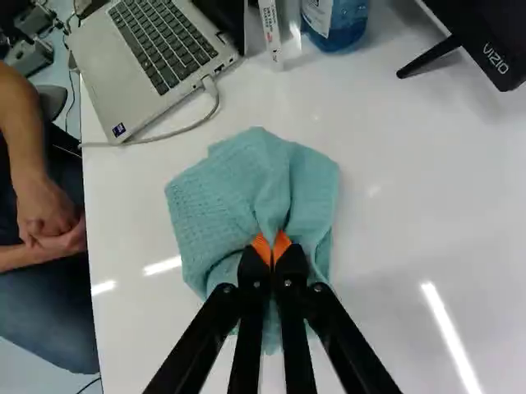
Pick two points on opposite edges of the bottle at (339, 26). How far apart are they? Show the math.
Actual size ~ 7.9 cm
Edges: (302, 26), (365, 26)
Apparent size = 365 - 302 = 63 px
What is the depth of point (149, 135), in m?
0.28
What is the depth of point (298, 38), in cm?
27.3
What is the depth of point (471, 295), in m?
0.17
